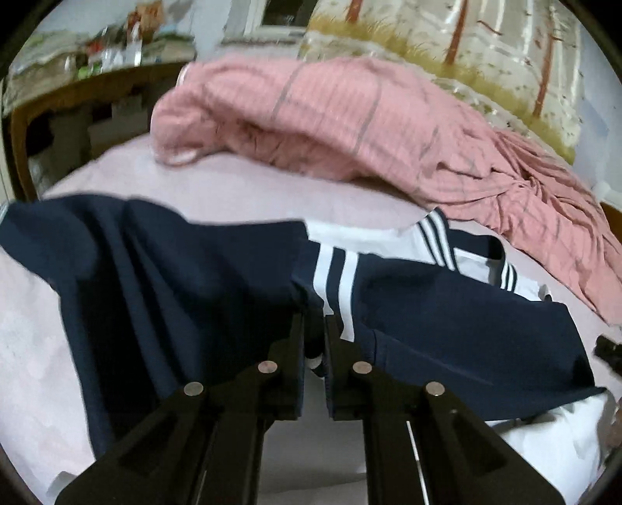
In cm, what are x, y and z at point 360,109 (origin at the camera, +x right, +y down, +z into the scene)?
(6.7, -19.4, 26.0)

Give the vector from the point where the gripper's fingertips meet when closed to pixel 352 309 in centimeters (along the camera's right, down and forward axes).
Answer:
(3.0, -0.1, 2.5)

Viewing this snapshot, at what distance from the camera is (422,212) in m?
0.339

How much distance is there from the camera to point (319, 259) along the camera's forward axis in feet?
0.593

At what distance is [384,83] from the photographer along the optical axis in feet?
0.894

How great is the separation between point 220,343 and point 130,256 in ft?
0.322

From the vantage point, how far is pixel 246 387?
6.9cm

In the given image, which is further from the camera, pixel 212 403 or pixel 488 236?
pixel 488 236

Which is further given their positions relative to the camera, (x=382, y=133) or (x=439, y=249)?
(x=382, y=133)

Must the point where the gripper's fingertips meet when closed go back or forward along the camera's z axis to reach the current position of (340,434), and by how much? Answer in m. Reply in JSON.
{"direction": "back", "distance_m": 0.025}

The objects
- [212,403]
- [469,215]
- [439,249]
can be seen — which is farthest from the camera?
[469,215]

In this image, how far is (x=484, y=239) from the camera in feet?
0.934

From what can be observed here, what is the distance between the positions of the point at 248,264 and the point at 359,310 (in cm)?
8.0

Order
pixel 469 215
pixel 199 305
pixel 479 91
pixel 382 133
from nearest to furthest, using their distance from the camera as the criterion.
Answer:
pixel 199 305 < pixel 382 133 < pixel 469 215 < pixel 479 91

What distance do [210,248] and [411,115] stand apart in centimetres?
32.0

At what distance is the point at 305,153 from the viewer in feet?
1.061

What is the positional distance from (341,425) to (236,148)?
1.261 ft

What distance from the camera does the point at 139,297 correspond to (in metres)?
0.124

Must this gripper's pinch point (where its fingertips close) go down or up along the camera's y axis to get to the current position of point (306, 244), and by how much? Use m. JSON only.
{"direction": "up", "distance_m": 0.047}

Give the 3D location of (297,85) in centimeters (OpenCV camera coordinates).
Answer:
(-1.3, -21.8, 24.1)

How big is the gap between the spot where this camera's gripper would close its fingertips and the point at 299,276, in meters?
0.043

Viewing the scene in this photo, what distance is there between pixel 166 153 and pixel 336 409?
1.248ft

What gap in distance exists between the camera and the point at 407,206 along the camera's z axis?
341mm

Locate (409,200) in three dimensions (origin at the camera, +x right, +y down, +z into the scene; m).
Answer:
(0.166, -0.097, 0.359)

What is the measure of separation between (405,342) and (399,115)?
292 mm

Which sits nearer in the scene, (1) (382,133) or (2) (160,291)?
(2) (160,291)

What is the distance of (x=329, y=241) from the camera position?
22.1 centimetres
